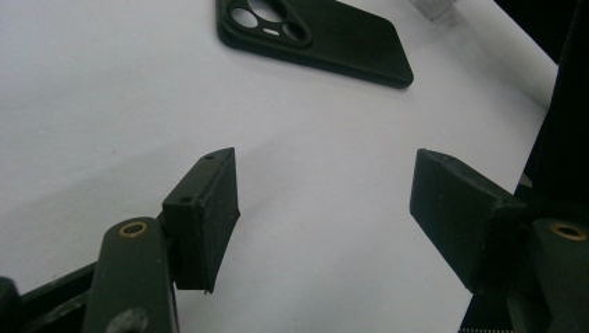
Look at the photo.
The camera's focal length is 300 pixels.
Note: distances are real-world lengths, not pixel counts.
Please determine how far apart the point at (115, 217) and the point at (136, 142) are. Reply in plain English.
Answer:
The distance separating the point at (115, 217) and the point at (136, 142) is roughly 3.6 cm.
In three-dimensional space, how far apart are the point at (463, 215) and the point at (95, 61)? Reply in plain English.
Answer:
The distance from the point at (463, 215) to the point at (95, 61) is 17.3 cm.
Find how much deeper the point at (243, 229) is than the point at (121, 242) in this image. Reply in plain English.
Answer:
In this image, the point at (243, 229) is behind the point at (121, 242) by roughly 7.9 cm.
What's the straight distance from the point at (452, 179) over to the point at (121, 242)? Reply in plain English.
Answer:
The point at (452, 179) and the point at (121, 242) sit about 8.6 cm from each other.
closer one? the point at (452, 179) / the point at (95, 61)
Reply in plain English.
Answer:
In the depth comparison of the point at (452, 179) and the point at (95, 61), the closer one is the point at (452, 179).
